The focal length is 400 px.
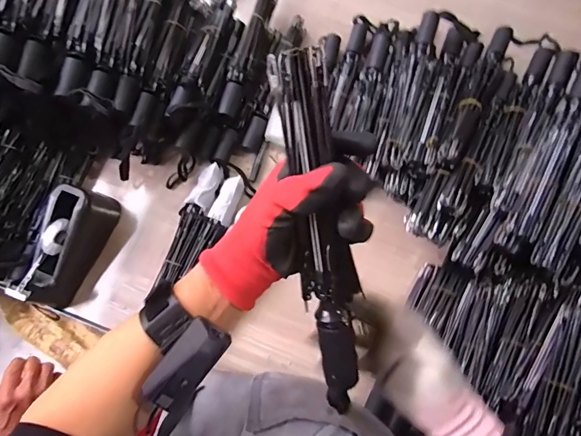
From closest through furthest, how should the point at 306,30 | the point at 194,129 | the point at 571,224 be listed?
the point at 571,224 → the point at 194,129 → the point at 306,30

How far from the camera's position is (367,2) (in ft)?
2.689

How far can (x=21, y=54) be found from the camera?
1.808ft

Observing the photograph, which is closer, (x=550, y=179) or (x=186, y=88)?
(x=550, y=179)

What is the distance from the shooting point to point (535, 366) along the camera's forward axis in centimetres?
54.6

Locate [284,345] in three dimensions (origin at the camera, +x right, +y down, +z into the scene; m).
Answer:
(-0.012, 0.240, 0.752)

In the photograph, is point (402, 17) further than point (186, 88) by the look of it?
Yes

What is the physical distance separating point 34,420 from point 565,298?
25.72 inches

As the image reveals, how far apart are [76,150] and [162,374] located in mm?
586

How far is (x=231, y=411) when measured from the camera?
39.9 cm

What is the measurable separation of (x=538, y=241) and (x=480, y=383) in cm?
22.0

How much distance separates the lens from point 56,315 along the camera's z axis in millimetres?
702

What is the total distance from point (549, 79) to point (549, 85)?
1.4 cm

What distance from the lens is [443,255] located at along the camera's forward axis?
692 mm

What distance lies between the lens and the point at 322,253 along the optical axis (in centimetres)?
31.1

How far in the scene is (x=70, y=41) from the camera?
576 millimetres

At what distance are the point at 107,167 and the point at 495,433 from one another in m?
0.821

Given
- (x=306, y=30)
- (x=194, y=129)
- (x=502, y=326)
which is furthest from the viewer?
(x=306, y=30)

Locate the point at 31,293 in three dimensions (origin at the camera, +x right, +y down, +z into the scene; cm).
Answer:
(-40.6, 11.9, 62.5)

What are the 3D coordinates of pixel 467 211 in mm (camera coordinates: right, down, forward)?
(282, -11, 634)

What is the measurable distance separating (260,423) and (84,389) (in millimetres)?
159

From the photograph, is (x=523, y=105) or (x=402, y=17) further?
(x=402, y=17)

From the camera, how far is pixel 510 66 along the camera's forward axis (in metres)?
0.755
